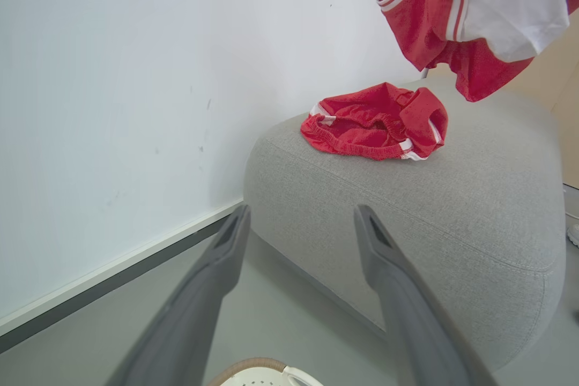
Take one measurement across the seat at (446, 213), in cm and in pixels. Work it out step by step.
Physical span ≈ 52.1 cm
Endpoints: (252, 150), (565, 252)
Span in the image = √((565 − 252)² + (252 − 150)²) = 329 px
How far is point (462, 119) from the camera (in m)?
0.580
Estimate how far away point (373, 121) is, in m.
0.462
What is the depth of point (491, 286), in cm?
32.2
